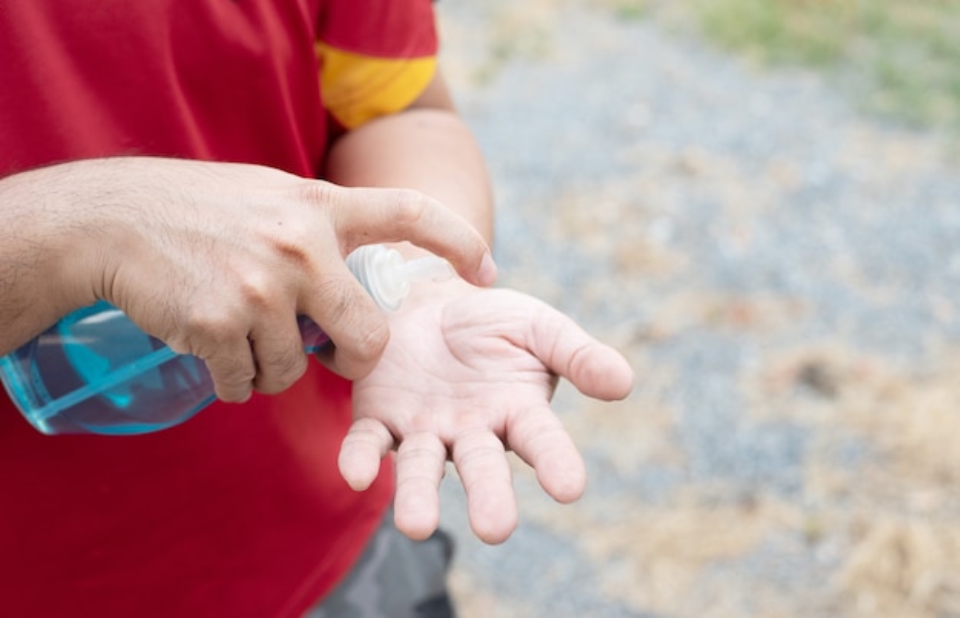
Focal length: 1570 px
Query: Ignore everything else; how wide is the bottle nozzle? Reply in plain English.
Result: In reality, the bottle nozzle is 2.4 cm wide.
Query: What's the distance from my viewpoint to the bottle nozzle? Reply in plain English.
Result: The bottle nozzle is at a depth of 62.3 cm.
